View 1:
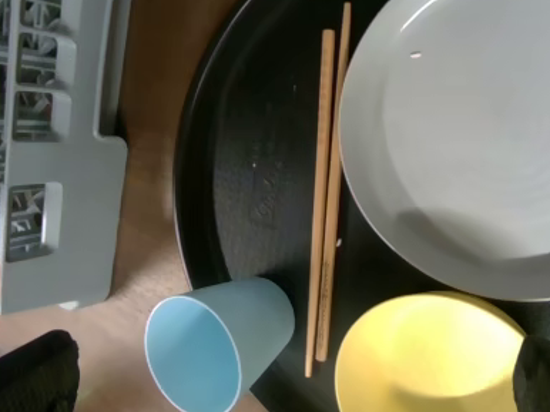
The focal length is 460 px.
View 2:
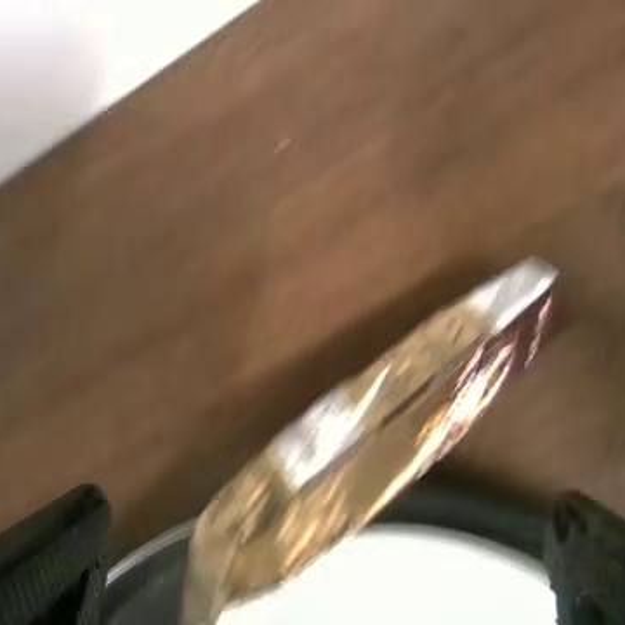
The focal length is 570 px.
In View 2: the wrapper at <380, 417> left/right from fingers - 0.7 inches to the right.
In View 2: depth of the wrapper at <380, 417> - 7.3 inches.
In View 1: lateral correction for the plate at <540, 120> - Right.
